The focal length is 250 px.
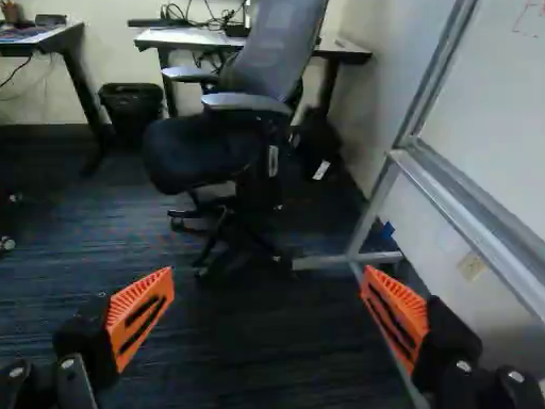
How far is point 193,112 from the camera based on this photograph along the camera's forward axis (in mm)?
1963

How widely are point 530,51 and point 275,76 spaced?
2.006 feet

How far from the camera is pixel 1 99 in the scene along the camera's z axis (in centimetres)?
169.0

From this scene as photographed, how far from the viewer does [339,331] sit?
3.301ft

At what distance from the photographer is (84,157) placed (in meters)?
1.730

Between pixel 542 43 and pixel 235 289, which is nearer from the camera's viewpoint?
pixel 542 43

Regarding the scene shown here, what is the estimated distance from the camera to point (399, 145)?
0.788 m

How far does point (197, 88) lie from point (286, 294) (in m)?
1.572

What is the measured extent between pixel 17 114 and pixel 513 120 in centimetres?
270.0

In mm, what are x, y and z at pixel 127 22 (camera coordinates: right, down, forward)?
(-815, -1017, 1419)

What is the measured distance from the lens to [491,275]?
83.2 cm

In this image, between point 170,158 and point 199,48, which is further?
point 199,48

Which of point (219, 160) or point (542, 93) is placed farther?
point (219, 160)

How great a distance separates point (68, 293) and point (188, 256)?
50.4 centimetres

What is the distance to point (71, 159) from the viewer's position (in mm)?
1697

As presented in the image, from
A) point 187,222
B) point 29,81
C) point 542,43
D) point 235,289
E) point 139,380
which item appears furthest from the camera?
point 29,81

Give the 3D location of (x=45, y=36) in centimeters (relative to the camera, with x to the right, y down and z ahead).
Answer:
(-109.0, -80.6, 118.0)

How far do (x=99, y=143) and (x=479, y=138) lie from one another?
2.107 meters

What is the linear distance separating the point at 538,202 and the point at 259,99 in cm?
63.0

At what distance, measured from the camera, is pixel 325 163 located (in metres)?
1.693

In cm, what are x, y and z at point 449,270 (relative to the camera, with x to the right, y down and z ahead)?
(68.2, 25.3, 99.0)

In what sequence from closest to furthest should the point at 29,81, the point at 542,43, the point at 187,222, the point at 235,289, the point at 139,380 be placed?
1. the point at 542,43
2. the point at 139,380
3. the point at 235,289
4. the point at 187,222
5. the point at 29,81

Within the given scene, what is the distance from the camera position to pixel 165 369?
2.751 ft
